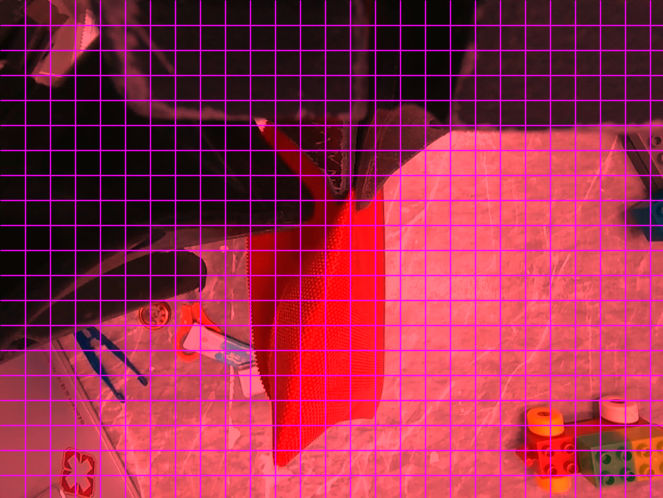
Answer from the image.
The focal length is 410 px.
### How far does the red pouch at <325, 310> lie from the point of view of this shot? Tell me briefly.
The distance from the camera to the red pouch at <325, 310> is 12.0 cm.

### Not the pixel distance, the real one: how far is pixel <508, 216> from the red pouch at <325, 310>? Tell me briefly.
distance from pixel <508, 216> to the red pouch at <325, 310> is roughly 28.0 cm

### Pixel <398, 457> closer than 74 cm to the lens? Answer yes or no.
yes

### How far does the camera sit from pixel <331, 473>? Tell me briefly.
Pixel <331, 473> lies at roughly 35.3 cm from the camera.

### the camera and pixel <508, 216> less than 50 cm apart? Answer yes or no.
yes

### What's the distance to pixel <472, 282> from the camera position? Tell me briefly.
Pixel <472, 282> is at a depth of 35.1 cm.

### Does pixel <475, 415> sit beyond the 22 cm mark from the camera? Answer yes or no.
yes

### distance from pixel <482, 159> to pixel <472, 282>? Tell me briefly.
Pixel <472, 282> lies at a distance from pixel <482, 159> of about 10.7 cm.

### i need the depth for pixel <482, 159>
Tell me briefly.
Relative to the camera, pixel <482, 159> sits at a depth of 34.9 cm.

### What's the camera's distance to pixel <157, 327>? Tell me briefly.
From the viewpoint of this photo, pixel <157, 327> is 34.0 cm away.

